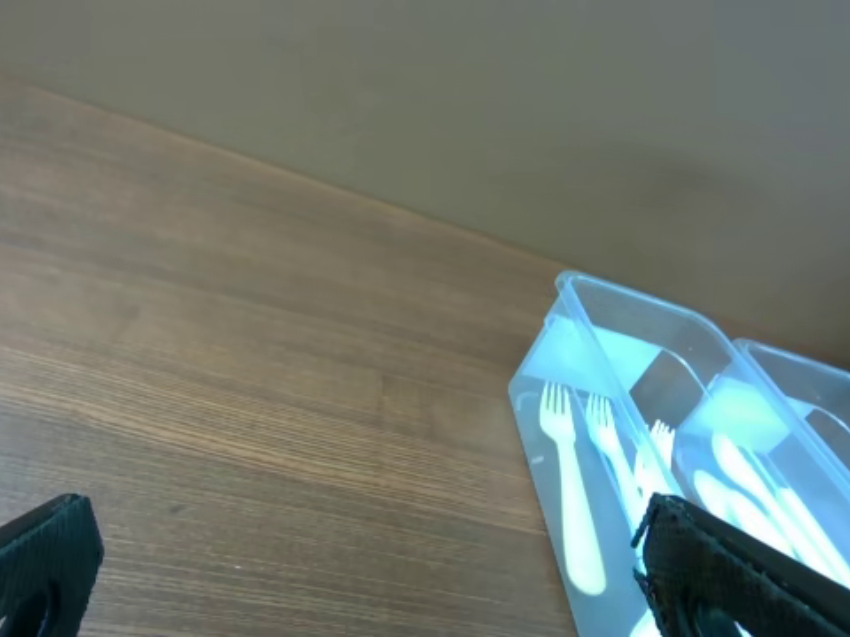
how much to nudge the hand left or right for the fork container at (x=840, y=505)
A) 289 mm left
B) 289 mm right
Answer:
B
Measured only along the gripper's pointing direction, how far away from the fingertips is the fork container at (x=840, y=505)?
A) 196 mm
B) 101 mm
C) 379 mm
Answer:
A
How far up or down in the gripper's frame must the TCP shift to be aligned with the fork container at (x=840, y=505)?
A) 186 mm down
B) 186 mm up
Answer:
A
